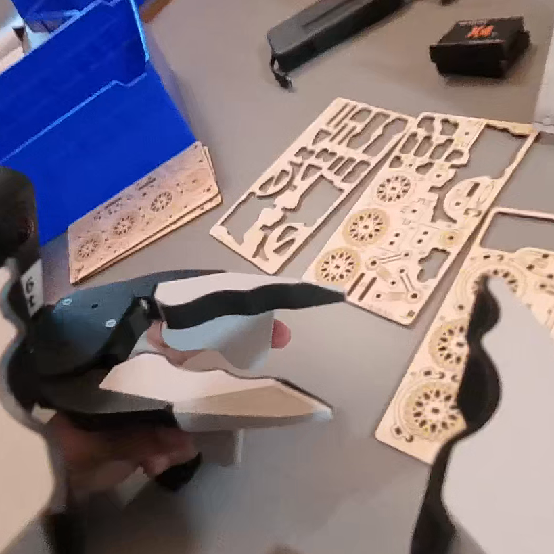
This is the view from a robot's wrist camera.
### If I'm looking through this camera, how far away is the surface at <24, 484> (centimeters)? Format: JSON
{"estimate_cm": 7.0}

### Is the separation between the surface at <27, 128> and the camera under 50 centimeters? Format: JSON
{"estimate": false}

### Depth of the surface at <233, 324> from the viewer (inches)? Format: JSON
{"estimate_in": 11.6}

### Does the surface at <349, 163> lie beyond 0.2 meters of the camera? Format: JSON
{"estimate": true}

